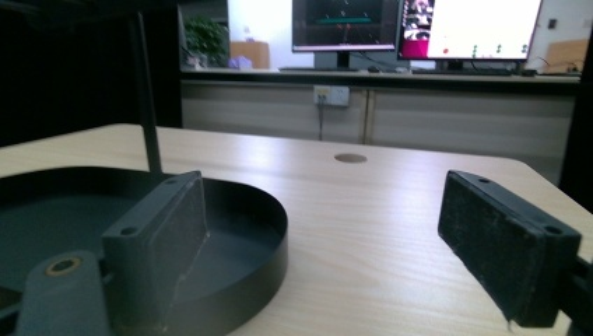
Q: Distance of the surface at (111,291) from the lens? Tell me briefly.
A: Its depth is about 6.1 centimeters.
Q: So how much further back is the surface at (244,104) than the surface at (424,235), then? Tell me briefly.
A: The surface at (244,104) is 134.8 centimeters farther back.
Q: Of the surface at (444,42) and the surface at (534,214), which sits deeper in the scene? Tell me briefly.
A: The surface at (444,42), I'd say.
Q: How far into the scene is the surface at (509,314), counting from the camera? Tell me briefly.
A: It's about 7.0 centimeters away.
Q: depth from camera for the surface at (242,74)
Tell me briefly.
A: Close to 148.2 centimeters.
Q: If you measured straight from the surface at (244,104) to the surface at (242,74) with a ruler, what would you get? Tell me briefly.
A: The distance is about 16.8 centimeters.
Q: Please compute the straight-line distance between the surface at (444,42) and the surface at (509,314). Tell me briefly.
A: It's about 164.5 centimeters.
